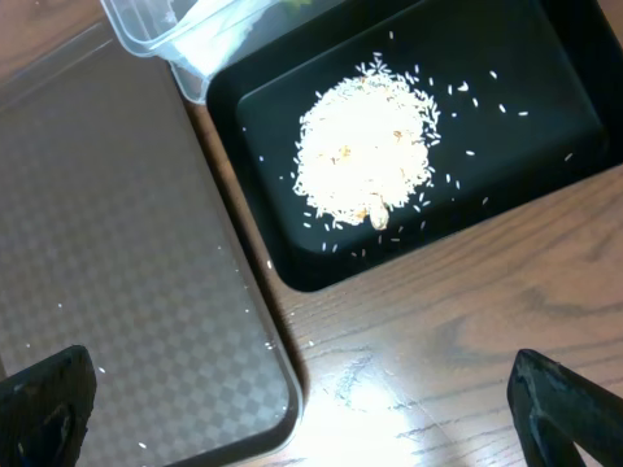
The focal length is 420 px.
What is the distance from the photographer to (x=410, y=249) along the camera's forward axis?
327 millimetres

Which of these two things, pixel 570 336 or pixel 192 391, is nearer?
pixel 570 336

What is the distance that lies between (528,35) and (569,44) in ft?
0.092

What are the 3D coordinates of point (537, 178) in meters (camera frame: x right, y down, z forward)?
(0.168, -0.041, 0.318)

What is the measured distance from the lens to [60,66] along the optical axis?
39.3 centimetres

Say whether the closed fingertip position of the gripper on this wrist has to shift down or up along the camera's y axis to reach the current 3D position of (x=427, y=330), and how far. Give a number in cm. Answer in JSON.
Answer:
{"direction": "down", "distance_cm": 4.2}

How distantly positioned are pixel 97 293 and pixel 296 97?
0.257 meters

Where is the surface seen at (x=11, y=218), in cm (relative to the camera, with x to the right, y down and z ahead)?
(-30.0, -1.5, 40.6)

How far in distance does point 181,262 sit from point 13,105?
0.784ft

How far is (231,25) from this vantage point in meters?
0.320

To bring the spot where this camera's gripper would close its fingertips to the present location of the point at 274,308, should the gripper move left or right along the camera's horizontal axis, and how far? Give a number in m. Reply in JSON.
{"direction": "left", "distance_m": 0.028}

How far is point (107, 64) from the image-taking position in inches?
15.14

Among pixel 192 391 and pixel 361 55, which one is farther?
pixel 192 391

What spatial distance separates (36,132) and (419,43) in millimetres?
364

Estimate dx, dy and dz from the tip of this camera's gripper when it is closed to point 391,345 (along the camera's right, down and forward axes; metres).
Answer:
(0.067, 0.056, 0.246)

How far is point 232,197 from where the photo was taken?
0.366 m

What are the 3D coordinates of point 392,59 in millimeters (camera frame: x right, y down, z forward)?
(64, -139, 336)

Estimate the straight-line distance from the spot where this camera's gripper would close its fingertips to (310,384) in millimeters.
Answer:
274

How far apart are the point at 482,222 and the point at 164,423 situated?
324 millimetres

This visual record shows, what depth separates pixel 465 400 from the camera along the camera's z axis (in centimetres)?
33.1

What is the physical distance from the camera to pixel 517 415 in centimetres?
9.1

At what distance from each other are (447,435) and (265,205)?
23.3 centimetres

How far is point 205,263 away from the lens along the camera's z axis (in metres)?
0.369

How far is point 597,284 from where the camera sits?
0.312m

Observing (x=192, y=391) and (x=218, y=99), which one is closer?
(x=218, y=99)
